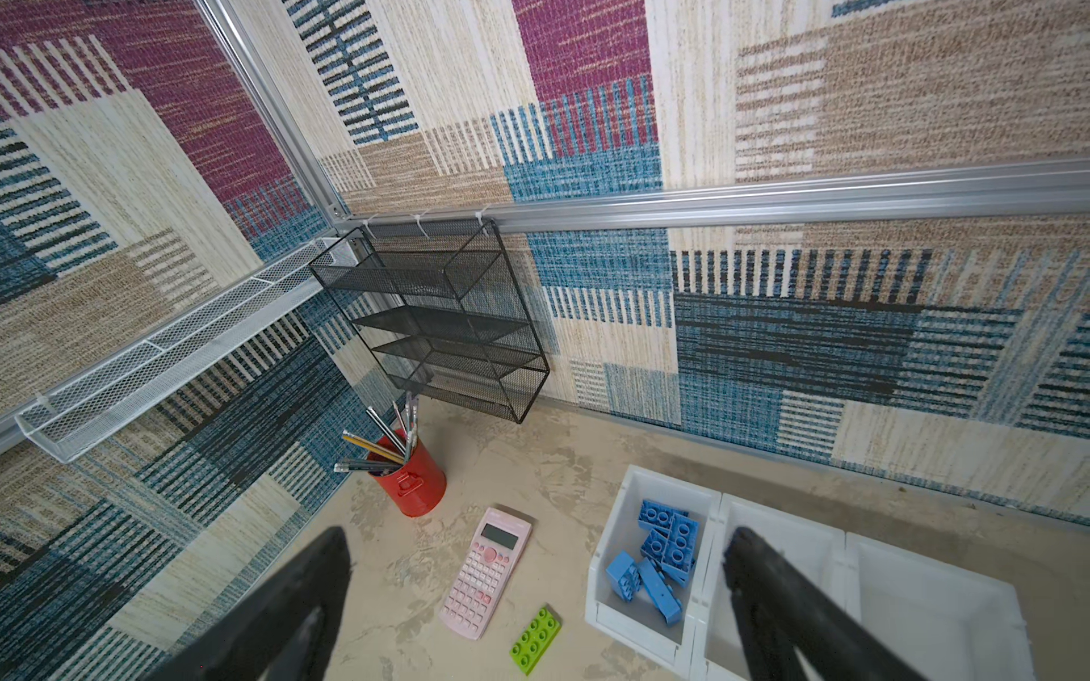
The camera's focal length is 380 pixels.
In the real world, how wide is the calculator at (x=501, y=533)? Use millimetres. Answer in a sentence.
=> Side to side, the width of the calculator at (x=501, y=533) is about 69 mm.
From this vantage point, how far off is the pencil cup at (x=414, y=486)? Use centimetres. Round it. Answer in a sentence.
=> The pencil cup at (x=414, y=486) is at a depth of 63 cm.
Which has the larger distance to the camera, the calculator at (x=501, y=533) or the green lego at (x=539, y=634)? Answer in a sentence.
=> Comparing the calculator at (x=501, y=533) with the green lego at (x=539, y=634), the object at greater depth is the calculator.
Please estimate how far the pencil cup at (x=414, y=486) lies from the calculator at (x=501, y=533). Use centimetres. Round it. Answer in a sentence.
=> The distance of the pencil cup at (x=414, y=486) from the calculator at (x=501, y=533) is about 16 cm.
